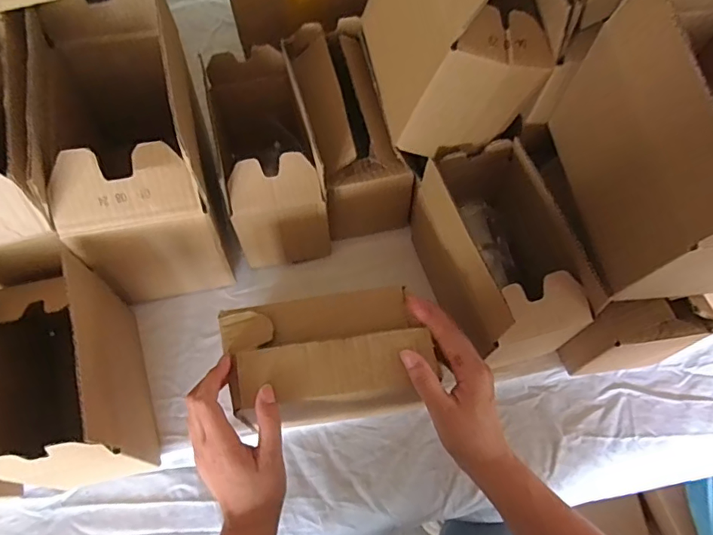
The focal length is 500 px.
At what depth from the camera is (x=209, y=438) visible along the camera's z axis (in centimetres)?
38.0

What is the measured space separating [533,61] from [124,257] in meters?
0.395

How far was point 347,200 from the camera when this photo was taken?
521 millimetres

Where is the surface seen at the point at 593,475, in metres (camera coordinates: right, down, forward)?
(0.260, 0.231, 0.546)

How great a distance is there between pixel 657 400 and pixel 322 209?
0.408 metres

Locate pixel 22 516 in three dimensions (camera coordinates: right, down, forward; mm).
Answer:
(-336, 250, 466)

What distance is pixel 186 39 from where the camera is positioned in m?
0.743

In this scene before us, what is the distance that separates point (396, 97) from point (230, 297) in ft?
0.924

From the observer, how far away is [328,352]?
41.8 centimetres

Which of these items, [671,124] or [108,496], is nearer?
[671,124]

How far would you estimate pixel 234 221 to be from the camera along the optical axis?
497 millimetres

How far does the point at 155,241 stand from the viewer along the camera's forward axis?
0.456 metres

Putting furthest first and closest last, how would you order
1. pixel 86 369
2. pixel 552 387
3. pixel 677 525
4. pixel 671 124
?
pixel 677 525
pixel 552 387
pixel 86 369
pixel 671 124

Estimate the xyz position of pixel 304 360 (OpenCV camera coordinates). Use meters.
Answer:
(-0.045, 0.080, 0.416)

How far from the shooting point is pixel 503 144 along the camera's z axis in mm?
463

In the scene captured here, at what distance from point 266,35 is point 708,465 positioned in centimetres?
69.4

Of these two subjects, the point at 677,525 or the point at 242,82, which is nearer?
the point at 242,82

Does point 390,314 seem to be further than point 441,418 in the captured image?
Yes

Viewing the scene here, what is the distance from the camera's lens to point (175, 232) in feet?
1.483

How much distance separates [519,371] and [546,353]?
0.115 ft

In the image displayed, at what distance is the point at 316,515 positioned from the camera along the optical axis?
478mm

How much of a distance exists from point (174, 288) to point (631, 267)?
0.439 metres

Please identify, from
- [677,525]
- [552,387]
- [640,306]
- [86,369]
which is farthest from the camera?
[677,525]
